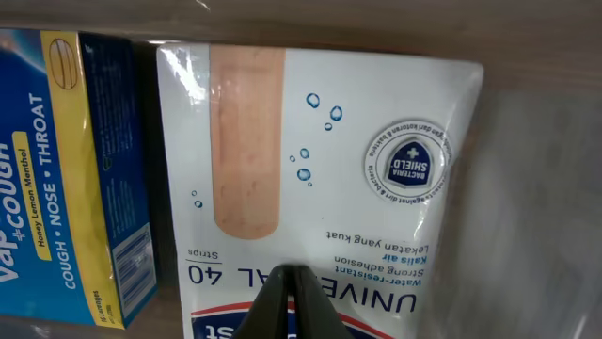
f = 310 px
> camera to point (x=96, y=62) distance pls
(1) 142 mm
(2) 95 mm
2
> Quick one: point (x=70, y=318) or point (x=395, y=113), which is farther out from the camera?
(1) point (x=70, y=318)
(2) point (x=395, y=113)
1
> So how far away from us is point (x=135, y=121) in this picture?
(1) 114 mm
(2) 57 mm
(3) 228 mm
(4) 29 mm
1
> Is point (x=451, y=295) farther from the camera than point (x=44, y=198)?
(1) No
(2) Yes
2
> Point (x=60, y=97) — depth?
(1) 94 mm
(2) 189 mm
1
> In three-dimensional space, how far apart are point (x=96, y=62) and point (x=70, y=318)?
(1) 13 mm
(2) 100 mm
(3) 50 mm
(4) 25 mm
2
